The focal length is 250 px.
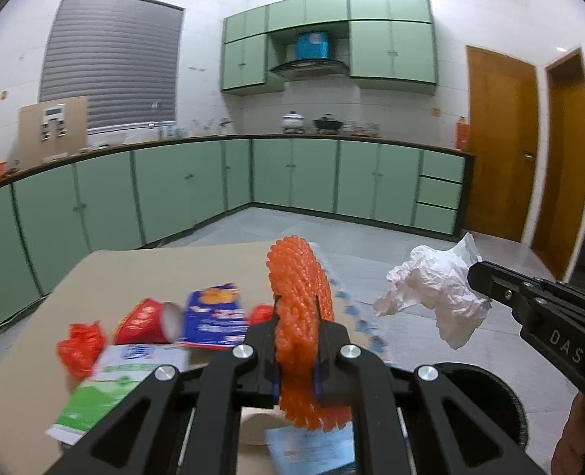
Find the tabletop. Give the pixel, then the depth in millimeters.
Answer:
[131,269], 438 millimeters

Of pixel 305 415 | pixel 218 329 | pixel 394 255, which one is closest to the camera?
pixel 305 415

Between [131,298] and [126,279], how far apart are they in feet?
0.24

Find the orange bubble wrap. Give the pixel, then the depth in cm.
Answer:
[301, 302], 10.7 cm

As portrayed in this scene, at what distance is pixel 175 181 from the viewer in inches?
70.81

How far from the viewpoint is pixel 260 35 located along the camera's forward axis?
7.072 feet

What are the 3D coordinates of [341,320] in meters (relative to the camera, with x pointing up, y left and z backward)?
(-0.110, -0.065, -0.319)

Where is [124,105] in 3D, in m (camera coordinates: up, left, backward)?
(1.172, 1.477, -1.629)

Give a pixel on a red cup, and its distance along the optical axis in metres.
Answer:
[147, 323], 0.262 metres

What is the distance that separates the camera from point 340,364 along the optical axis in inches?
3.07

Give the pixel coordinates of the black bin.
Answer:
(496, 388)

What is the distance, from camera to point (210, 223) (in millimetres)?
2305

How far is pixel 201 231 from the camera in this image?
2.13 m

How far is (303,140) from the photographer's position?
2.29 meters

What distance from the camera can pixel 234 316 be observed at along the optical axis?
1.017 ft

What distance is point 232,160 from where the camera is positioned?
236.8 centimetres

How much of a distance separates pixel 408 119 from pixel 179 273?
2.65 meters

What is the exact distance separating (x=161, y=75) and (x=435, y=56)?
2560 mm

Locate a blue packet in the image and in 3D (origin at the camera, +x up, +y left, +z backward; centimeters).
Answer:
(213,314), at (-9.8, 10.1, -30.1)

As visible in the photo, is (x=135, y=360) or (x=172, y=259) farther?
(x=172, y=259)

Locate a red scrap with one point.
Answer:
[82,347]

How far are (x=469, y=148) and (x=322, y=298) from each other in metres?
2.81

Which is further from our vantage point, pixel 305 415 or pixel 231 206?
pixel 231 206
